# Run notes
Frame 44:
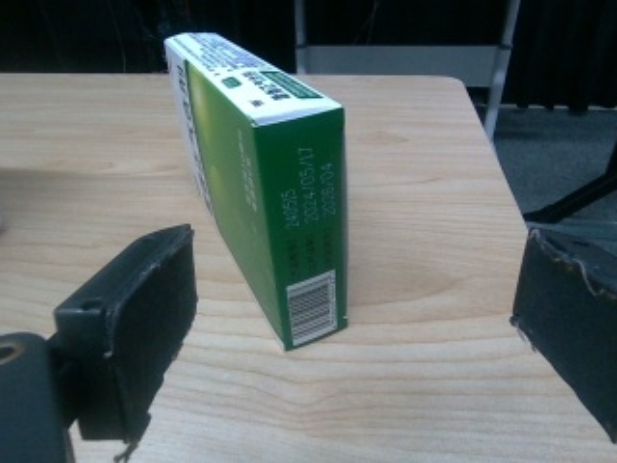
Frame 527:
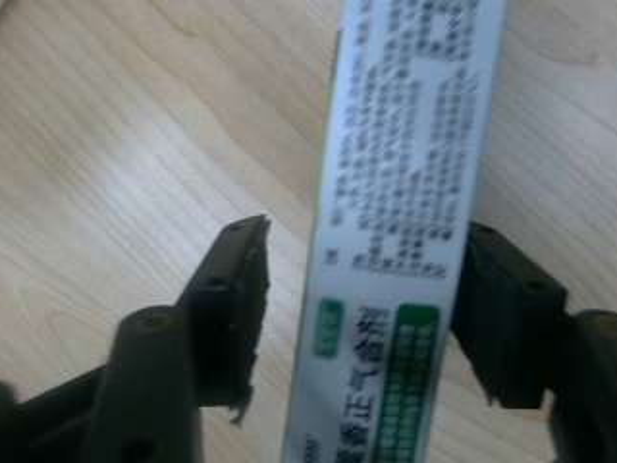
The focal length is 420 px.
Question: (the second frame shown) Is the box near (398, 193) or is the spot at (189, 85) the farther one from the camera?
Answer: The spot at (189, 85)

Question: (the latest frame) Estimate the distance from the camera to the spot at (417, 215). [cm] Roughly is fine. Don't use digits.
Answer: Nine centimetres

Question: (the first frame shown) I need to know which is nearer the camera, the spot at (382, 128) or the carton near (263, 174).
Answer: The carton near (263, 174)

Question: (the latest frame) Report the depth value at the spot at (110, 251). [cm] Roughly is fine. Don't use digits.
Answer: Eighteen centimetres

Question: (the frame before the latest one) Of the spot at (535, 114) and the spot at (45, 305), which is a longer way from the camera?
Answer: The spot at (535, 114)

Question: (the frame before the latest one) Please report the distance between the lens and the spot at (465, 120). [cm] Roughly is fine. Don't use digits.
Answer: Thirty-five centimetres

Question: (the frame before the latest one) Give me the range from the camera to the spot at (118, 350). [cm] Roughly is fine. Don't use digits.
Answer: Six centimetres

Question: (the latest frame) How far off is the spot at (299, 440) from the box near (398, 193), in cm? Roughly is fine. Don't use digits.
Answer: Six centimetres

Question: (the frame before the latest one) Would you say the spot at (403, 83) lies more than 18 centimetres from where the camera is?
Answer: Yes

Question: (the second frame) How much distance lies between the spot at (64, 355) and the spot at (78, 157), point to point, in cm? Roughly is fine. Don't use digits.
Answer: Nine centimetres

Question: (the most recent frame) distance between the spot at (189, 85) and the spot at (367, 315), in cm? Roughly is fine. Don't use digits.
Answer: Twelve centimetres

